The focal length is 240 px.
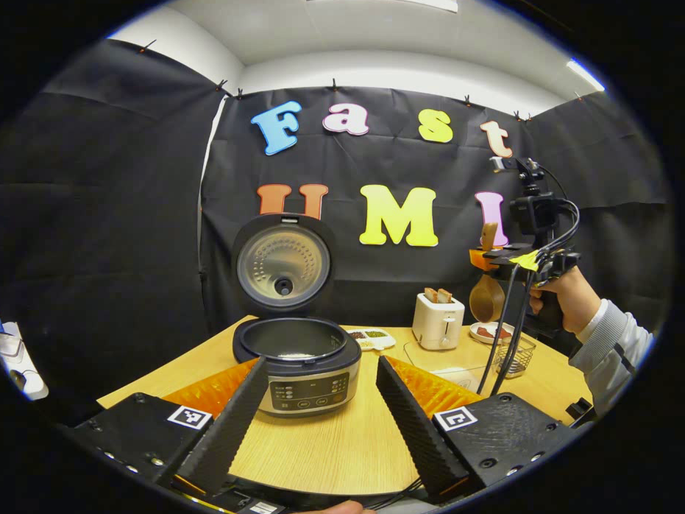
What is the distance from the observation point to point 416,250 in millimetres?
1013

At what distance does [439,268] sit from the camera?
0.994 meters

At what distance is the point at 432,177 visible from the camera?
102.1 centimetres

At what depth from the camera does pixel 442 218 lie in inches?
39.75

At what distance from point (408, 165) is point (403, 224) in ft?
1.103

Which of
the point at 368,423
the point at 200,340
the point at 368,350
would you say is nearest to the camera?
the point at 368,423

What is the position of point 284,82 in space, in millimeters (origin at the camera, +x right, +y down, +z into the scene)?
(-358, -1296, 1096)

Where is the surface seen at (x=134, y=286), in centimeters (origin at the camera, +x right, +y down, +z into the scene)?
(-76.7, 12.5, 60.9)

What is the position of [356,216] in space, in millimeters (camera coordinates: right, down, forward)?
(63, -203, 1034)

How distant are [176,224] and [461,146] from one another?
143.2 centimetres

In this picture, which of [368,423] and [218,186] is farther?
[218,186]

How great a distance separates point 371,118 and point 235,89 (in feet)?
3.072

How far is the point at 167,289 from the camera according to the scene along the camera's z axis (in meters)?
0.752

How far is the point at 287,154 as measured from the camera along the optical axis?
1.036m

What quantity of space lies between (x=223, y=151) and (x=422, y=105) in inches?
44.31

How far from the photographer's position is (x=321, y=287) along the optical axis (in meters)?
0.530

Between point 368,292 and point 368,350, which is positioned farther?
point 368,292

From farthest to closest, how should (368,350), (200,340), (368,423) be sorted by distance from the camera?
(200,340) → (368,350) → (368,423)

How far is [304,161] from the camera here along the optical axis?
1.040m

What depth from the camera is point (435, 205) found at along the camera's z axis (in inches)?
39.93

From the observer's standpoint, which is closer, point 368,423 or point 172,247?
point 368,423

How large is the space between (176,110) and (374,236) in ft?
3.861

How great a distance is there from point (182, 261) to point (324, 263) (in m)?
0.703
